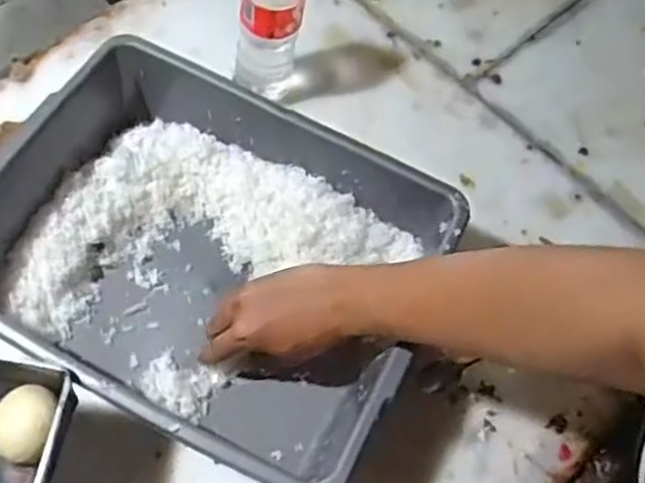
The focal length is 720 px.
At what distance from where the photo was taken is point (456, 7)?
0.971m

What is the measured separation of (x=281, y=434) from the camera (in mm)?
662

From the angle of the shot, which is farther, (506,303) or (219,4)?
(219,4)

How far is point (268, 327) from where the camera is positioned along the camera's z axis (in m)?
0.584

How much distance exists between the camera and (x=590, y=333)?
1.357ft

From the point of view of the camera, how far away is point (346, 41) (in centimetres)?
91.4

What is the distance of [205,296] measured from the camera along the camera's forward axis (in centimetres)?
71.7

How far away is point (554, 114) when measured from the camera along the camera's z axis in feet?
2.999

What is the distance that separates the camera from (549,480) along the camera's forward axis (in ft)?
2.238

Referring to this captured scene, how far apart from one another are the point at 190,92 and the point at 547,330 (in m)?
0.432

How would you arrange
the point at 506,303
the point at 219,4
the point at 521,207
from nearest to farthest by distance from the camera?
the point at 506,303 < the point at 521,207 < the point at 219,4

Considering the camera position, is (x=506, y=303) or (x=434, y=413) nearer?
(x=506, y=303)

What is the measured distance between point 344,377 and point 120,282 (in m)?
0.242

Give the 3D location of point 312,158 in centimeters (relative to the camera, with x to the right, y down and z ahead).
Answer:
(-1.0, -8.3, 71.8)

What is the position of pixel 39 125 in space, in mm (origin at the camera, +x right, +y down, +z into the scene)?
(-256, -105, 640)

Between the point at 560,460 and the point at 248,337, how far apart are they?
326 mm

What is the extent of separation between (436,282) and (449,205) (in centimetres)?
16.8

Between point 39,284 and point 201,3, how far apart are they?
0.455 metres

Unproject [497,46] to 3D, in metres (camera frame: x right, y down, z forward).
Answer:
(0.228, -0.254, 0.946)

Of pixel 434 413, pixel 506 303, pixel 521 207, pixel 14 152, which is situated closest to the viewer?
pixel 506 303

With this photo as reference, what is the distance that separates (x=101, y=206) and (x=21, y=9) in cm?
182.7

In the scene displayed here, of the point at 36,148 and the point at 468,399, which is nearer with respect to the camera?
the point at 36,148

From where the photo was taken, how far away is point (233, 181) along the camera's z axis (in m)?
0.743
